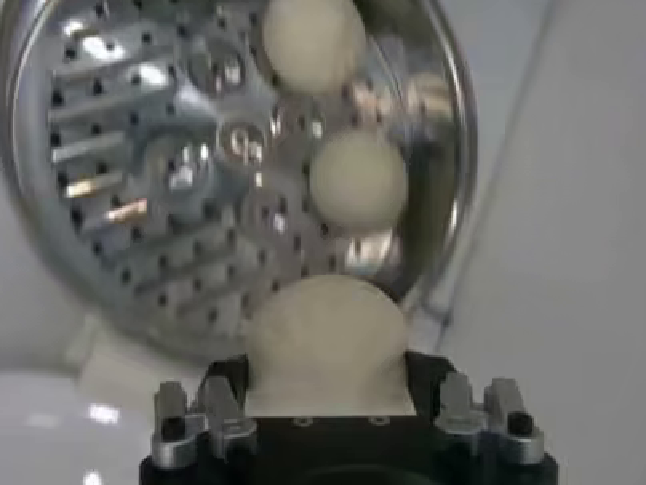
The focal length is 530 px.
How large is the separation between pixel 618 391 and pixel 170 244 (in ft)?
1.286

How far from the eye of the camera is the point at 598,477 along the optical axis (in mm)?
436

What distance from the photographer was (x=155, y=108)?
0.340m

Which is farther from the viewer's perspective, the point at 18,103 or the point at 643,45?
the point at 643,45

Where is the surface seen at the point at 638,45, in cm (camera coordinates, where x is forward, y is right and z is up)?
(60.1, 35.4, 22.1)

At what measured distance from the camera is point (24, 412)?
0.410m

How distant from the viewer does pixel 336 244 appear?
397mm

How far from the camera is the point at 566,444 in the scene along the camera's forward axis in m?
0.468

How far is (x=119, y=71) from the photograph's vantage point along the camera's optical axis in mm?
331

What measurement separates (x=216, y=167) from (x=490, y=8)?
1.633 ft

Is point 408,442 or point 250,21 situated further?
point 250,21

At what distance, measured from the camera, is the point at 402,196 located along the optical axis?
378mm

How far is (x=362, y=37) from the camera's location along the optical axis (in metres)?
0.377

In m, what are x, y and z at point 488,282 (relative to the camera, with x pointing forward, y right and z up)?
(0.618, 0.191, -0.046)

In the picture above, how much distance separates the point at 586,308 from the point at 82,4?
0.493 metres

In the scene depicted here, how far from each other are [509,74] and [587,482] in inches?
19.18

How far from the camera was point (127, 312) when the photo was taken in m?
0.329

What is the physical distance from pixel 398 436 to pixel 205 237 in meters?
0.230

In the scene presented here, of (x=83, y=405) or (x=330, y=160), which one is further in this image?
(x=83, y=405)

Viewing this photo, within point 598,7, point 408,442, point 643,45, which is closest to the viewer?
point 408,442

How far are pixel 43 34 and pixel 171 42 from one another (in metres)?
0.078

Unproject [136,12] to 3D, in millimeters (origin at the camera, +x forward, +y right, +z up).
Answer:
(338, -121, 149)

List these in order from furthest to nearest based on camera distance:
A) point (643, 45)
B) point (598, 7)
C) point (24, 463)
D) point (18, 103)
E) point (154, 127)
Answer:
point (598, 7) → point (643, 45) → point (24, 463) → point (154, 127) → point (18, 103)
